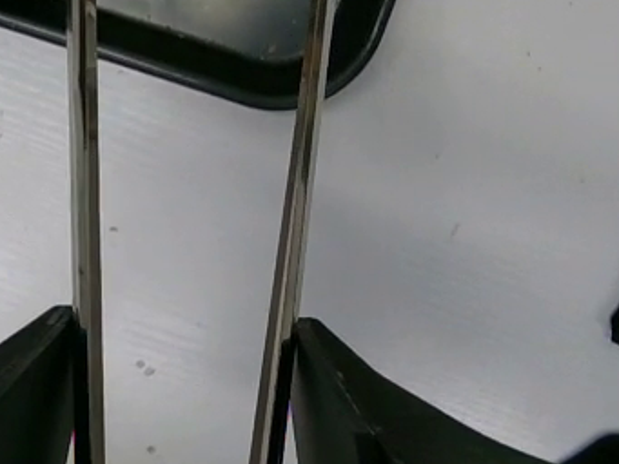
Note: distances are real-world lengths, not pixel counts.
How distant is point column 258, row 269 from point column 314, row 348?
6.9 inches
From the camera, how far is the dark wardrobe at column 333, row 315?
I can't tell, because I don't see any dark wardrobe.
